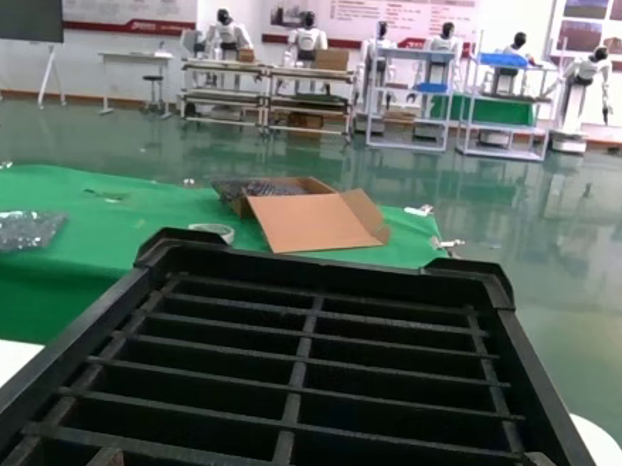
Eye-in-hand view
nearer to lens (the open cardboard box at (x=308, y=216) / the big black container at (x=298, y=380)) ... The big black container.
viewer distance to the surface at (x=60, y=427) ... 1.0ft.
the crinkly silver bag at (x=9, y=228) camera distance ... 2.8ft.
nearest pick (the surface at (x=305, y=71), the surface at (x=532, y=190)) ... The surface at (x=532, y=190).
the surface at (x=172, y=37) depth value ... 20.6ft.
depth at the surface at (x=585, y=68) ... 19.1ft.
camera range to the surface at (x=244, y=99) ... 19.6ft.
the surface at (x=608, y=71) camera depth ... 19.3ft.
